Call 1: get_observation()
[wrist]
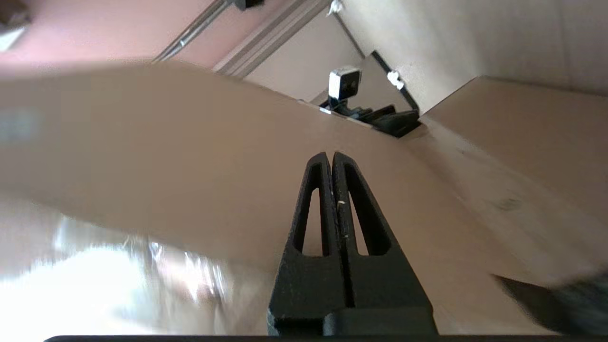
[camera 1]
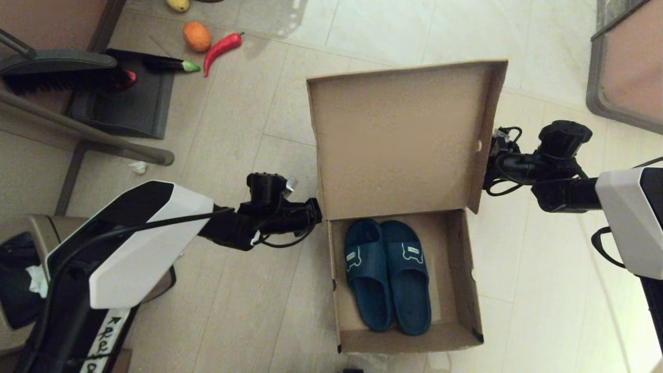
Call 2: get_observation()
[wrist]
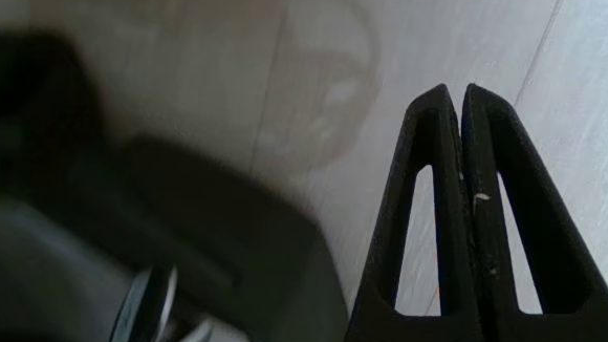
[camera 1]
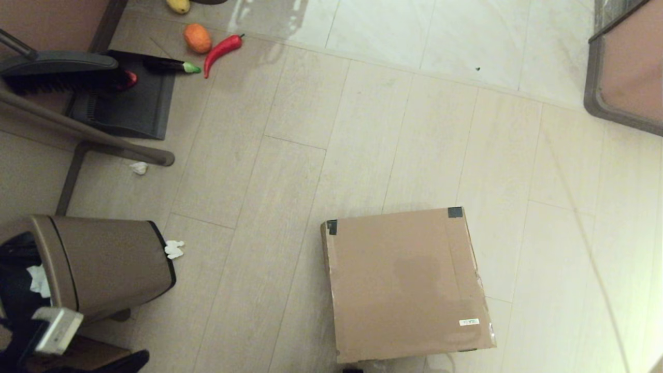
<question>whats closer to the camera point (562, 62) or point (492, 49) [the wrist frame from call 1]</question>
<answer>Point (562, 62).</answer>
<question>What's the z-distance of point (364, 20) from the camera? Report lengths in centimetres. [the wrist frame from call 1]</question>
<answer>77.6 centimeters.</answer>
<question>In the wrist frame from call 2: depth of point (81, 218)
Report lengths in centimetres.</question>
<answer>38.0 centimeters.</answer>
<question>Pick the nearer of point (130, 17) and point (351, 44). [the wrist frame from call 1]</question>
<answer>Point (130, 17).</answer>
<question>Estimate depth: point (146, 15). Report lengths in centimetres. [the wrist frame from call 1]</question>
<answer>96.9 centimeters.</answer>
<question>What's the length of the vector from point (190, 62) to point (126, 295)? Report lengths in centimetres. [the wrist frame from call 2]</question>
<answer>25.8 centimeters.</answer>
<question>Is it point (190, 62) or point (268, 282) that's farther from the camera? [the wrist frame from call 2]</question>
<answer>Point (190, 62).</answer>
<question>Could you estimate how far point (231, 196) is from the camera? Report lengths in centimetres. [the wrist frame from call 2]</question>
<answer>55.8 centimeters.</answer>
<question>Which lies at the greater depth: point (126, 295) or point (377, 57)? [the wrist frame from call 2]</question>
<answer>Point (377, 57).</answer>
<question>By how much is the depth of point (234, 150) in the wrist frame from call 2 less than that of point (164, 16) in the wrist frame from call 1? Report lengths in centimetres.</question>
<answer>35.5 centimeters.</answer>
